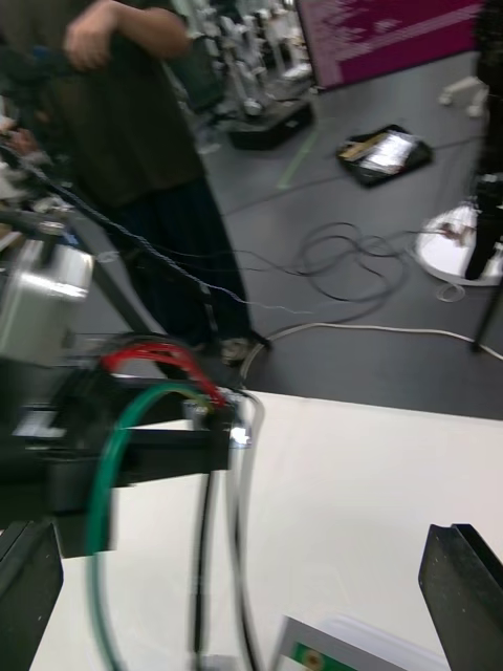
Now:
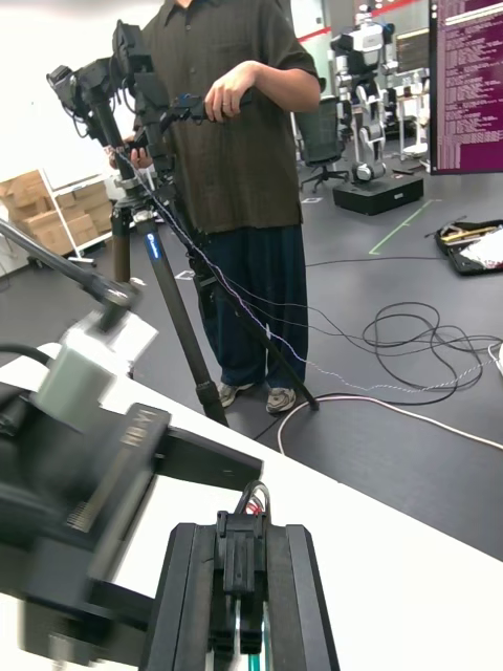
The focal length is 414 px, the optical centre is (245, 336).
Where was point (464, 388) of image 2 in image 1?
[395, 290]
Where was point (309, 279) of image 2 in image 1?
[229, 228]
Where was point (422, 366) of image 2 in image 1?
[355, 280]
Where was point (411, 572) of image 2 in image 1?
[386, 445]
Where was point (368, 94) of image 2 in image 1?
[234, 24]
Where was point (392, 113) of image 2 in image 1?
[263, 39]
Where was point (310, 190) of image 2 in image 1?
[204, 138]
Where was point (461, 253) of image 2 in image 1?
[362, 165]
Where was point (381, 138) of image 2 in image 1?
[261, 68]
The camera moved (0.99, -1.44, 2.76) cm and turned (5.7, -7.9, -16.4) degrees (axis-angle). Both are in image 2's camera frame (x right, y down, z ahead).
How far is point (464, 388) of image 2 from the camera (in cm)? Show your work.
Same point in image 1: (395, 290)
Lens distortion: small
With the camera's turn undone = (395, 290) rotated by (-5.7, 7.9, 16.4) degrees = (464, 385)
Disparity in y = 385 - 388 = -3 px, too small to triangulate
Estimated depth: about 165.3 cm
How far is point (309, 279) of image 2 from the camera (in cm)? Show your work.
Same point in image 1: (229, 228)
Lens distortion: small
With the camera's turn undone = (229, 228) rotated by (-5.7, 7.9, 16.4) degrees = (310, 278)
Disparity in x = 310 - 309 = 1 px, too small to triangulate
Estimated depth: about 292.0 cm
